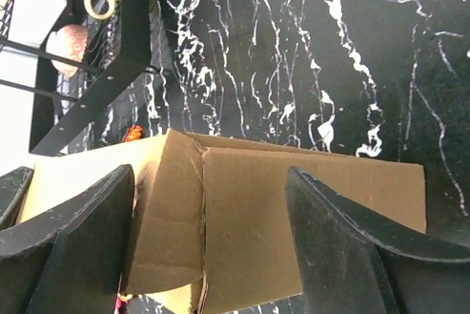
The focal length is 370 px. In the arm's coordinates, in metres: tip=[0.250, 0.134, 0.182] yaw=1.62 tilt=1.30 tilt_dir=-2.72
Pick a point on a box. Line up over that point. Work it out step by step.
Box: at (212, 252)
Where the gripper would land: (210, 175)
Offset right in the picture: about 0.004 m
Offset up in the picture: about -0.028 m
Picture right, in the arm's axes = (cos(yaw), sin(yaw)) = (cos(1.62), sin(1.62)) = (-0.049, 0.999)
Picture up, in the arm's axes = (-sin(yaw), cos(yaw)) = (-0.999, -0.049)
Move = offset right * picture right + offset up * picture up = 0.004 * (-0.049, 0.999) + (-0.028) * (-0.999, -0.049) = (0.028, 0.005) m
Goal = tip + move = (0.250, 0.134) + (0.028, 0.005) = (0.278, 0.139) m
Distance to move = sqrt(0.028^2 + 0.005^2) = 0.028 m
Lined up before moving (within 0.02 m)? 0.028 >= 0.02, so no
